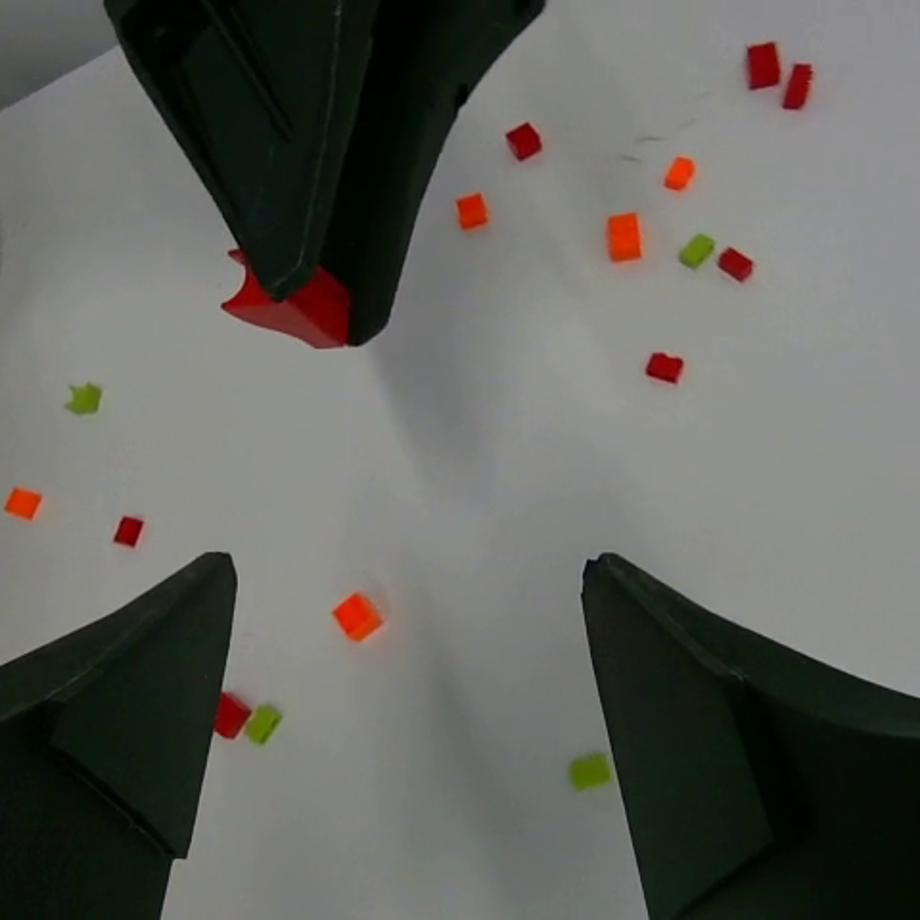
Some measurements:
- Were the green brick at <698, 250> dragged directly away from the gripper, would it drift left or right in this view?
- Right
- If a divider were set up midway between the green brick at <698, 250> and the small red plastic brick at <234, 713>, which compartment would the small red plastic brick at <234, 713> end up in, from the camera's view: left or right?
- Left
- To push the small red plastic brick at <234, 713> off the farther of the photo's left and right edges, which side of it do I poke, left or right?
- Left
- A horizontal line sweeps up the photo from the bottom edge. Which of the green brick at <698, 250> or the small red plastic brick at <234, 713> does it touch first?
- The small red plastic brick
